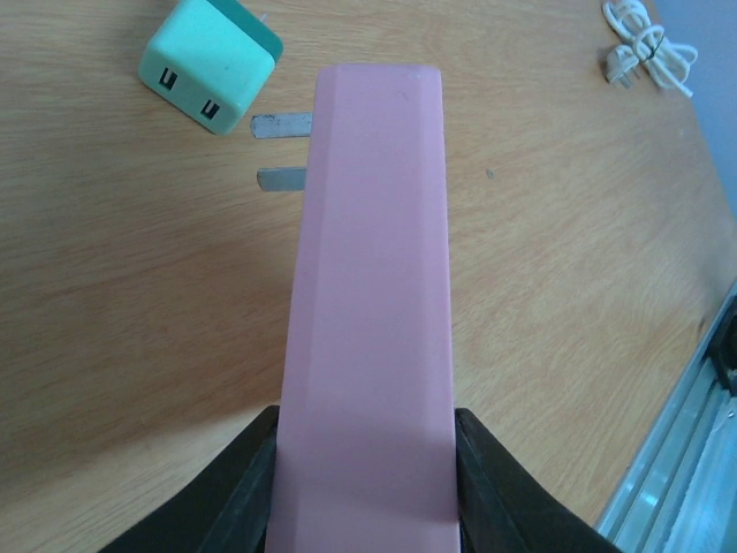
Input: Are the camera and the spot at pixel [206, 122] separated by more than 100 mm?
Output: yep
Input: Which sits further from the lens, the spot at pixel [154, 205] or the spot at pixel [333, 455]?
Output: the spot at pixel [154, 205]
Input: How far from the spot at pixel [662, 297] is the spot at pixel [466, 37]? Roughly is fine.
Output: 336 mm
Input: What distance is there between the spot at pixel [154, 205] and the spot at pixel [149, 351]? Roughly is fine.
Output: 55 mm
Input: Does the spot at pixel [656, 120] fall at a range of less than 1000 mm from the camera?
Output: yep
Input: Find the distance between the spot at pixel [149, 351] and the camera. Roughly is fine.
Output: 158 mm
Input: depth from camera for the spot at pixel [662, 297]
Roughly is fine.
Output: 467 mm
Input: The spot at pixel [333, 455] is how far from the spot at pixel [206, 122]? Roughly is fine.
Output: 157 mm
